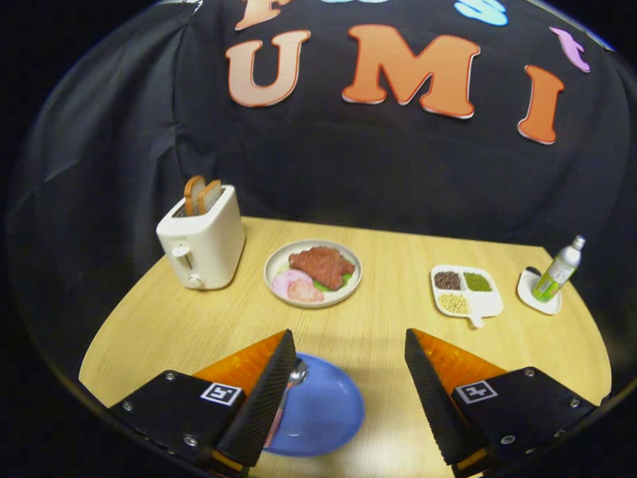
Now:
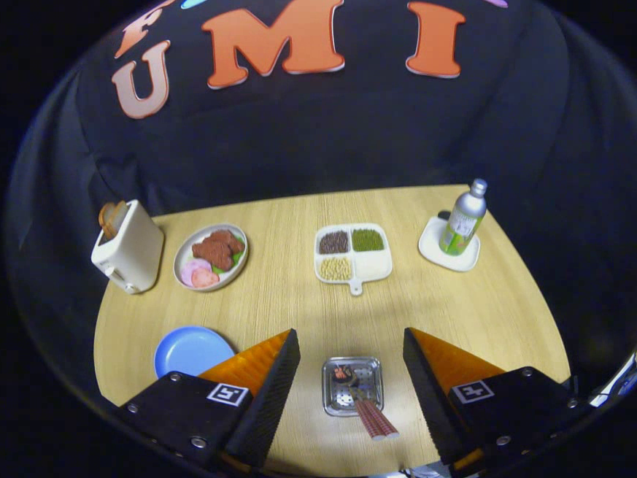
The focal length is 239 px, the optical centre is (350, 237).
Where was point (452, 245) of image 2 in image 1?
[546, 293]
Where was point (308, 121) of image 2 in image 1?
[430, 162]
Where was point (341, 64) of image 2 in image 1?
[470, 114]
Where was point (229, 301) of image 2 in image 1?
[336, 323]
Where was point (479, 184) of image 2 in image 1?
[580, 238]
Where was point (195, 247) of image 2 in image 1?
[293, 257]
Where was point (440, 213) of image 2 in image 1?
[527, 268]
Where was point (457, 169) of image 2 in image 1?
[530, 233]
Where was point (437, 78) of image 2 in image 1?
[538, 143]
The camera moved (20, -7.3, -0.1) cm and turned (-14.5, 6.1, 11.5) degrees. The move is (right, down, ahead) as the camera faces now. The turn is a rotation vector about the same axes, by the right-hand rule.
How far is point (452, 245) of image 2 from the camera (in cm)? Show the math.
In image 1: (546, 293)
Lens distortion: too large to triangulate
Estimated depth ≈ 43.7 cm
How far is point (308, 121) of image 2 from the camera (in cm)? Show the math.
In image 1: (430, 162)
Lens distortion: too large to triangulate
Estimated depth ≈ 53.7 cm
